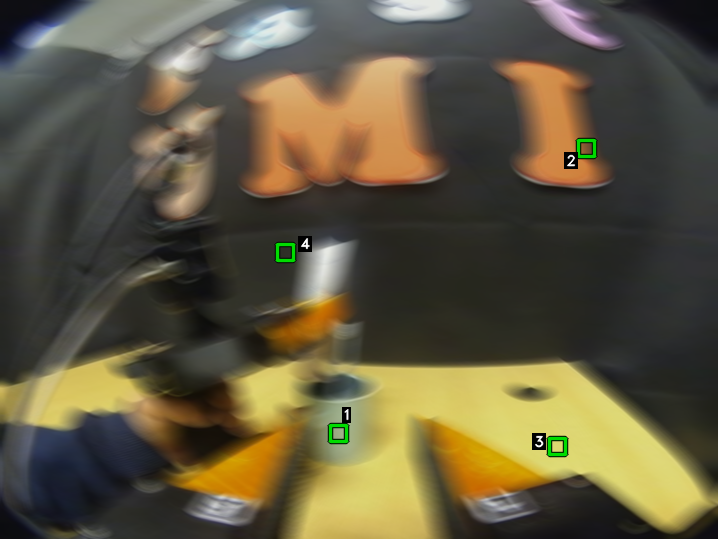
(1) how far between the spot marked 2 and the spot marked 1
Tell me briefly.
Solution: I'd say 60.2 cm.
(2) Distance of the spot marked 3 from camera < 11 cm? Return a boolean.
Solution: false
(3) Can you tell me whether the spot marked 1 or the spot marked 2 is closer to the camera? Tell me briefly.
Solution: The closer one is the spot marked 1.
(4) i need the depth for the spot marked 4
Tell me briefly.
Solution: Roughly 57.0 cm from the viewpoint.
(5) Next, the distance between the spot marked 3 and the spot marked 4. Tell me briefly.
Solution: Around 55.2 cm, point to point.
